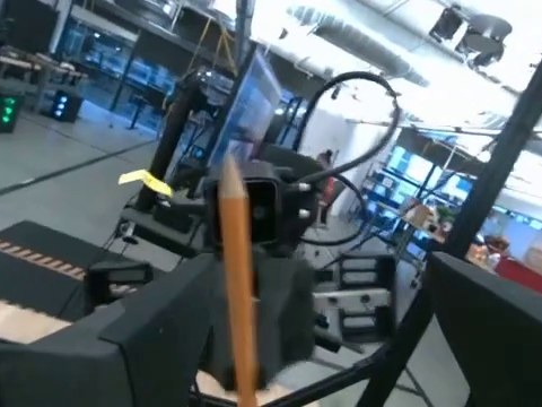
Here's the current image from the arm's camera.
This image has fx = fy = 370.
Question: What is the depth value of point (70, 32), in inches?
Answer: 199.3 inches.

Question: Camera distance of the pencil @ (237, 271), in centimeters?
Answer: 12.5 centimeters.

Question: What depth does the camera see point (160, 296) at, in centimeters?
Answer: 7.8 centimeters.

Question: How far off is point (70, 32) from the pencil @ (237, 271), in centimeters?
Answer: 608.3 centimeters.

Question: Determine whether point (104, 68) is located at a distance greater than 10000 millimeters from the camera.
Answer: No.

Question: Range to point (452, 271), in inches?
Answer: 3.6 inches.

